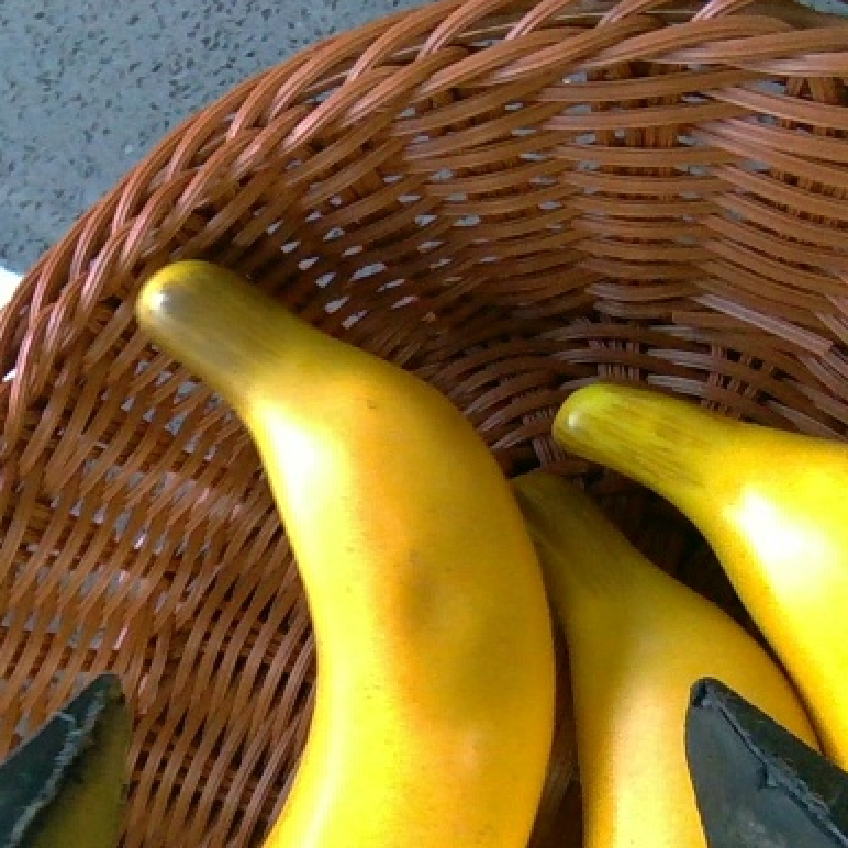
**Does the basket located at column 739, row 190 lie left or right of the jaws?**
right

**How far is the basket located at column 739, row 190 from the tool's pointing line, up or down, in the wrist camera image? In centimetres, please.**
up by 4.4 centimeters

